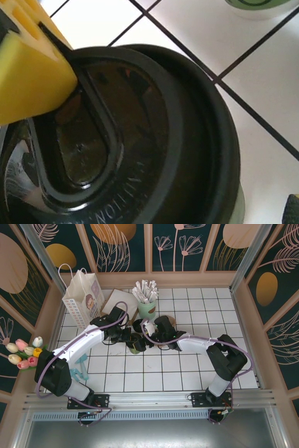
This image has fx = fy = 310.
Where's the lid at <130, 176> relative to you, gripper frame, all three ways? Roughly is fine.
Left by 0 cm, then up by 2 cm, then back by 0 cm.
